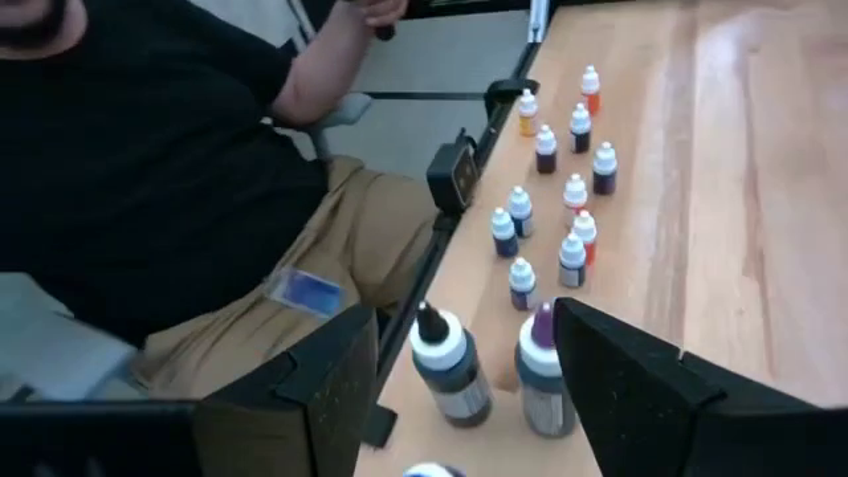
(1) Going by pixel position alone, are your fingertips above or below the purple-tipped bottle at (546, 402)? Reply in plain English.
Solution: In the photo, the fingertips are above the purple-tipped bottle at (546, 402).
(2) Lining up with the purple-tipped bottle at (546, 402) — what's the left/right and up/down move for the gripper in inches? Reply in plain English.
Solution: 2.0 inches right and 3.8 inches down, roughly.
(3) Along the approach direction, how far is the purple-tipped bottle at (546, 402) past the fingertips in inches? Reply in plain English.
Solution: Around 3.1 inches to go.
